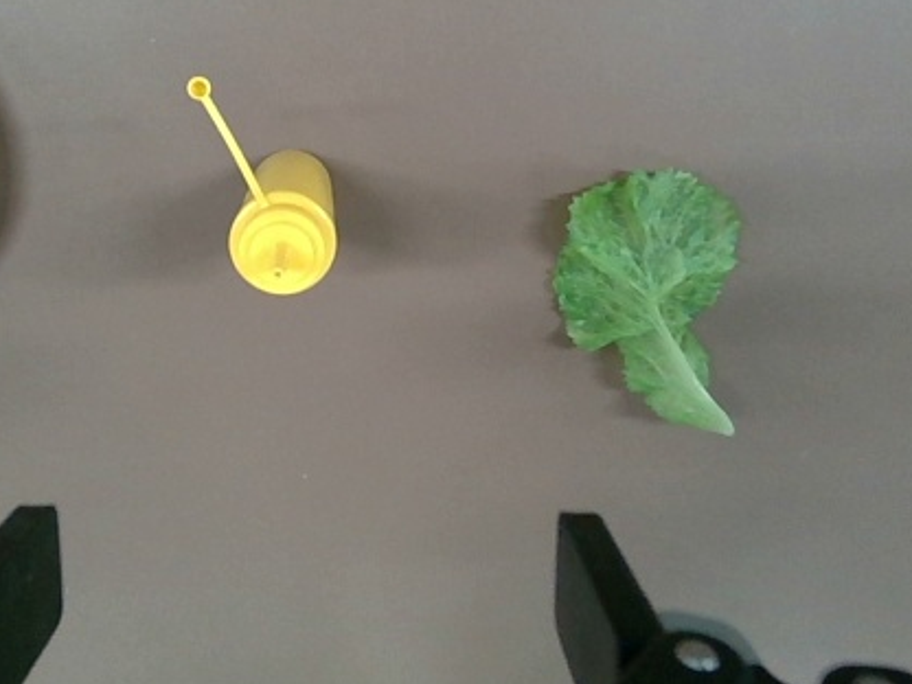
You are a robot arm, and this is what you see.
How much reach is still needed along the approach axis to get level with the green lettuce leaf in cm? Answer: Depth-wise, along the approach, the green lettuce leaf lies in front of the fingers by 34.8 centimetres.
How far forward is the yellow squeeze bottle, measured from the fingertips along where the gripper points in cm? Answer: In the gripper's forward direction, the gap from the tips to the yellow squeeze bottle measures 20.9 centimetres.
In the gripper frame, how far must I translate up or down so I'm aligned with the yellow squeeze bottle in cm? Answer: In the wrist camera image, the vertical offset of the yellow squeeze bottle from the gripper's pointing line is 3.5 centimetres up.
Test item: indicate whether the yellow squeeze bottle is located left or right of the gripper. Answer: Relative to the end effector, the yellow squeeze bottle falls on the left.
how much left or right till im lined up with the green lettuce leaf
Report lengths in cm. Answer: With respect to the gripper tips, the lateral displacement of the green lettuce leaf is 17.9 centimetres right.
